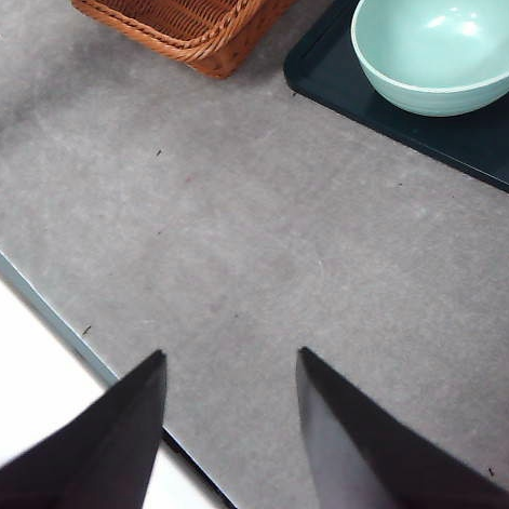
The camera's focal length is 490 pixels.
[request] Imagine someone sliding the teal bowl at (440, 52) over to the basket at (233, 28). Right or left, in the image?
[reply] left
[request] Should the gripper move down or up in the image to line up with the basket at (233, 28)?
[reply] up
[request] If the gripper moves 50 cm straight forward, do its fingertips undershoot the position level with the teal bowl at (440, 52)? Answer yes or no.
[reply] no
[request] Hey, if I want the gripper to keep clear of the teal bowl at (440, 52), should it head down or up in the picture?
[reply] down
